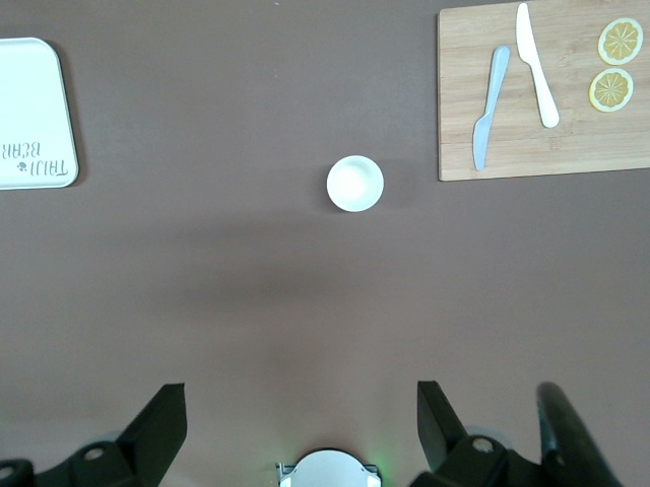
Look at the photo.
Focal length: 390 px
What's the straight distance from the board at (577, 142) over to the standing cup at (354, 185)?
[A] 69 cm
[B] 34 cm
[B] 34 cm
distance camera the board at (577, 142)
[A] 23 cm
[B] 58 cm
[C] 37 cm
[B] 58 cm
Estimate the distance that separates the spot at pixel (419, 318) and the spot at pixel (511, 246).
[A] 40 cm
[B] 86 cm
[C] 19 cm
[C] 19 cm
Which has the larger depth value, the spot at pixel (379, 370) or the standing cup at (354, 185)?
[A] the spot at pixel (379, 370)
[B] the standing cup at (354, 185)
[A] the spot at pixel (379, 370)
Is it more than 100 cm from the camera to the spot at pixel (511, 246)?
[A] No
[B] Yes
[A] No
